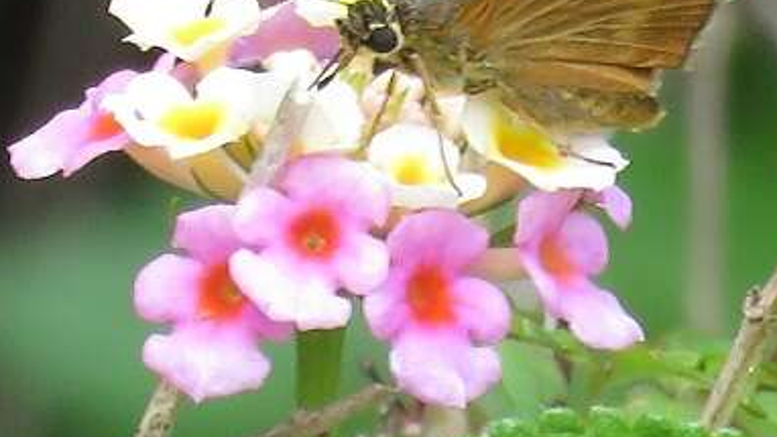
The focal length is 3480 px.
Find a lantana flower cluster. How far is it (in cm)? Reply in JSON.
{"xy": [334, 192], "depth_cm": 17.3}
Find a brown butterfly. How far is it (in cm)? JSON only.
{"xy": [574, 7], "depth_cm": 21.1}
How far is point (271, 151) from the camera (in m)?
0.176
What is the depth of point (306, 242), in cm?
17.1
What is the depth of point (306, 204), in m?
0.172
